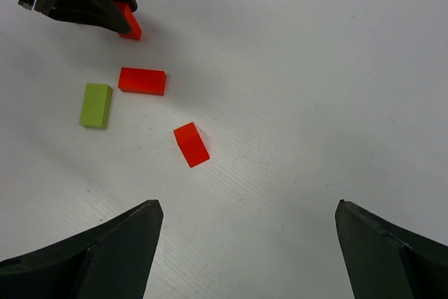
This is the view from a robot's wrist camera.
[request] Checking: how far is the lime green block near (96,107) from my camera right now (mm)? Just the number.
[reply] 341
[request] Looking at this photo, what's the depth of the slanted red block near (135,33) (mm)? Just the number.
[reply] 356
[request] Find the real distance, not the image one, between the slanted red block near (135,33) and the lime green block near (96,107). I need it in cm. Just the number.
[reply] 9.8
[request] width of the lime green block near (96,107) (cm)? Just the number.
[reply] 2.8
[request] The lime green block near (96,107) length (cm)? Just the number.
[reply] 5.0
